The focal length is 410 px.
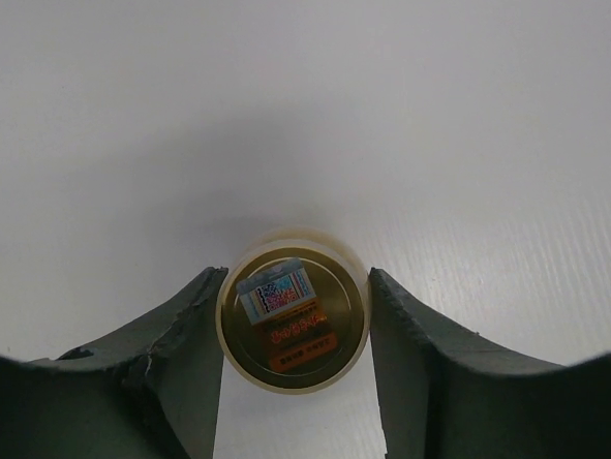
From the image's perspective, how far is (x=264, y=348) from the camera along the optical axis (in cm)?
10.3

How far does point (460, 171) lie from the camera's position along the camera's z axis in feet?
0.643

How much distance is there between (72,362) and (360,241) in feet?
0.488

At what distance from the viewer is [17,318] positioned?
19.8 cm

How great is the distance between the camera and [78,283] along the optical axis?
19.8cm

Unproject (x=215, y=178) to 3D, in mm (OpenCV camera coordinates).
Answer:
(-44, -25, 198)

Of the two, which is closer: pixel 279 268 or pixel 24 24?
pixel 279 268

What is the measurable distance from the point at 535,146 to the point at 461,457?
6.86 inches

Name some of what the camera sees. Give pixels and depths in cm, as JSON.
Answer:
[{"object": "printed label", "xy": [280, 291], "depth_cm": 10.2}]

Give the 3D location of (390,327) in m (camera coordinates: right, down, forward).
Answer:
(0.022, 0.026, 0.107)

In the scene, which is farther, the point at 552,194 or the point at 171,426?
the point at 552,194

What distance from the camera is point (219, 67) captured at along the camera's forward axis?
200 millimetres

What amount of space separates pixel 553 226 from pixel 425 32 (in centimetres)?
11.3

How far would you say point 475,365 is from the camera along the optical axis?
0.206ft

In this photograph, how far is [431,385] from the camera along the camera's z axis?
0.072 meters

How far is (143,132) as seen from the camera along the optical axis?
0.655 feet

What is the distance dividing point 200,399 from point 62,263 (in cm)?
13.7

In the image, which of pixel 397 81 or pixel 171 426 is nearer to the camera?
pixel 171 426
